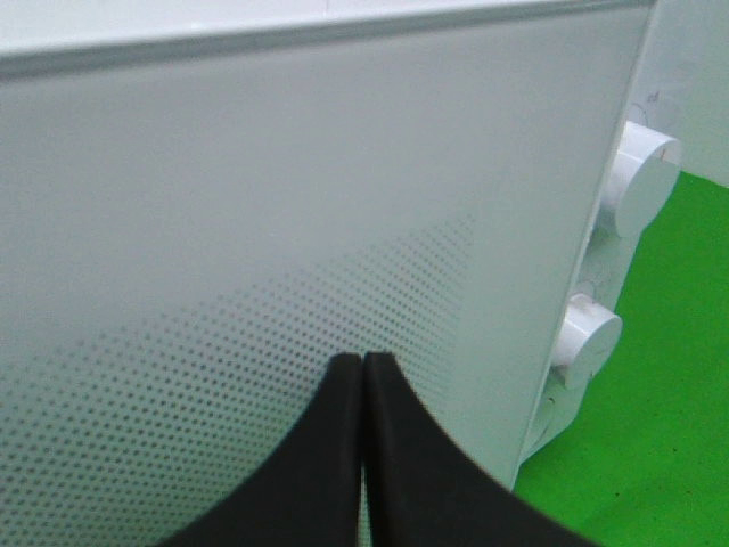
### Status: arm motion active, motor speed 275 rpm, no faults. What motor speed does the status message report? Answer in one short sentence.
The reported motor speed is 275 rpm.

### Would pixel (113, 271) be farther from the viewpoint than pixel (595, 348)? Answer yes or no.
No.

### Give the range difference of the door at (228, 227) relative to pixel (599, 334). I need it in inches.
-5.3 inches.

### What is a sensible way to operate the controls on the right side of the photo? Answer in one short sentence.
Grip each one lightly and turn it gently without forcing it.

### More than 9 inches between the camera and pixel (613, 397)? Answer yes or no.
Yes.

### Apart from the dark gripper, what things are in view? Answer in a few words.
White perforated panel, two round knobs, green surface

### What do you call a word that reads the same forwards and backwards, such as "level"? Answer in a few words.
A palindrome

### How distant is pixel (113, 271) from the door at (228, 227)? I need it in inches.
0.7 inches.

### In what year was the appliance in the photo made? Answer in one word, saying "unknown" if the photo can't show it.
Unknown

